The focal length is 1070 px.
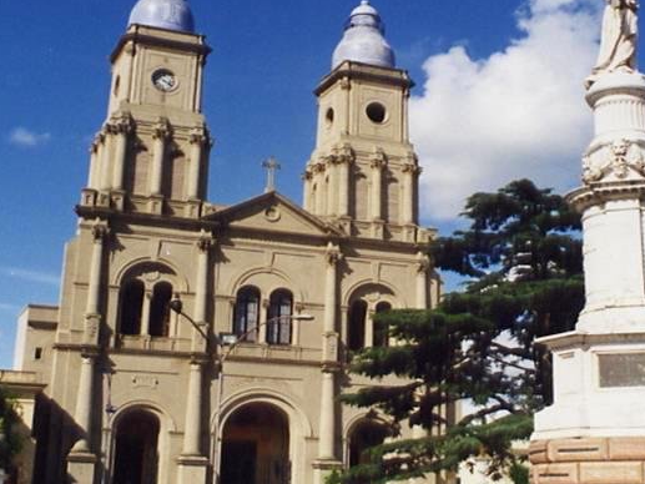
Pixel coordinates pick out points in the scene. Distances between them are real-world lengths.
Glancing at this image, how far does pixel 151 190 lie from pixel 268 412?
10694mm

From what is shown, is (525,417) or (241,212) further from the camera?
(241,212)

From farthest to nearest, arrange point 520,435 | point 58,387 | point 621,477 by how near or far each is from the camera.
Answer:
point 58,387 → point 520,435 → point 621,477

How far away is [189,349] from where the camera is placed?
43.8 m

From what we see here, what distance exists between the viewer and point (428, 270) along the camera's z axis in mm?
47995

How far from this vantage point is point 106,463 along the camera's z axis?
41549mm

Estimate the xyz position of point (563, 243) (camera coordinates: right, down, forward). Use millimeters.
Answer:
(6825, 48, 30574)

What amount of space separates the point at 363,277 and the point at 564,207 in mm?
16749

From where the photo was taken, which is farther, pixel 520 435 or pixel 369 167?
pixel 369 167

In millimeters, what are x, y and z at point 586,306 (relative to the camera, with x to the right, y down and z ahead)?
(4056, 982, 16586)

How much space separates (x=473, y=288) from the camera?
31.4 meters

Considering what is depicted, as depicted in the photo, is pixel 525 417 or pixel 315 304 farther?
pixel 315 304

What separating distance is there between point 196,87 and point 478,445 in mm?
24661

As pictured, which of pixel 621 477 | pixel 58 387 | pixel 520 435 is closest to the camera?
pixel 621 477

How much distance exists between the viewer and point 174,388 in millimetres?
43410

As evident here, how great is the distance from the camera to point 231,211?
4613 cm

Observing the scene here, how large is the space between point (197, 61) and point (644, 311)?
34.9 metres

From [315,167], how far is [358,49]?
6.33 m

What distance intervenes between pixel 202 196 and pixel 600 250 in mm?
31125

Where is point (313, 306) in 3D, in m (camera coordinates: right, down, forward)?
(-0.38, 2.75, 46.07)

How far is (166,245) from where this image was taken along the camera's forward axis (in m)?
44.9

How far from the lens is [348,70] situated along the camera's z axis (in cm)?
5009

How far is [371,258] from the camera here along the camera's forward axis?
4758 cm
